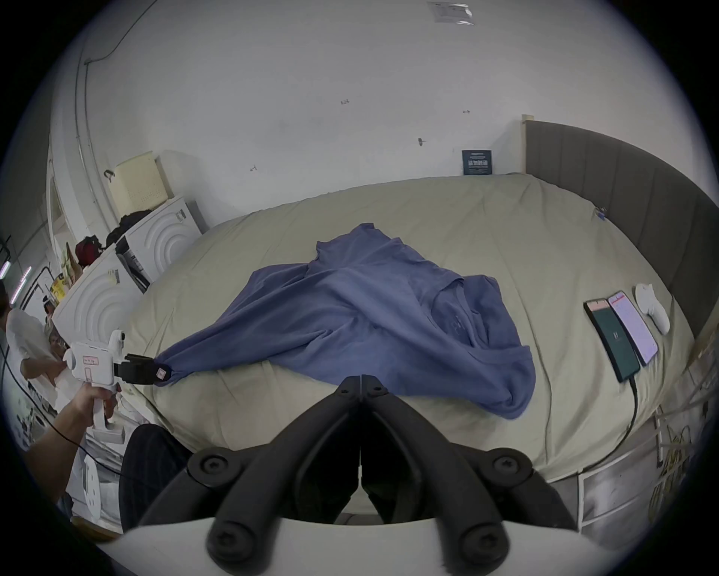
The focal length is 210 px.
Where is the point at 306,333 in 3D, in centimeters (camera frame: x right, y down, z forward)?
(-8.6, 7.2, 33.2)

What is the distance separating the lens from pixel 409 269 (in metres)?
0.406

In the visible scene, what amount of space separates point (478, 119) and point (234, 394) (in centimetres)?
141.7

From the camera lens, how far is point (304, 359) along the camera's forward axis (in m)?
0.298

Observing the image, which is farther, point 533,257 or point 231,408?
point 533,257

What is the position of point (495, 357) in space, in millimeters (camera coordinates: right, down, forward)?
(163, 82, 214)

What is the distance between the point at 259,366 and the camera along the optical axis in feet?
1.024

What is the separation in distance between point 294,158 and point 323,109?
32.6 cm

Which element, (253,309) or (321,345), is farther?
(253,309)

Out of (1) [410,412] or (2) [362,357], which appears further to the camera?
(2) [362,357]

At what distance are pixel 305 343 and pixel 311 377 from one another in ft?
0.194

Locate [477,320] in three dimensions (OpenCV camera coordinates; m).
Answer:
(0.175, 0.048, 0.284)

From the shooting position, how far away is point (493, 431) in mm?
179

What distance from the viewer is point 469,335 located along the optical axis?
26.5 cm

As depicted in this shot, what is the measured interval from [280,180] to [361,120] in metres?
0.589

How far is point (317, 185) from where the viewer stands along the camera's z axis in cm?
113.7

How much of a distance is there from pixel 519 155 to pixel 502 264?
3.411ft

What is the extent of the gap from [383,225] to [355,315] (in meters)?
0.331

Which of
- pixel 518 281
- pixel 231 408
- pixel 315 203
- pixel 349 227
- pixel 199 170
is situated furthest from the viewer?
pixel 199 170

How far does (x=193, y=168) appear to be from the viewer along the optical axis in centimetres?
106.0

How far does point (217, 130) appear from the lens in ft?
2.935

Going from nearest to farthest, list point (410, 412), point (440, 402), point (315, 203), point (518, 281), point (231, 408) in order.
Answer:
point (410, 412) → point (440, 402) → point (231, 408) → point (518, 281) → point (315, 203)

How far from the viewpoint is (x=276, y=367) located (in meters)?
0.305
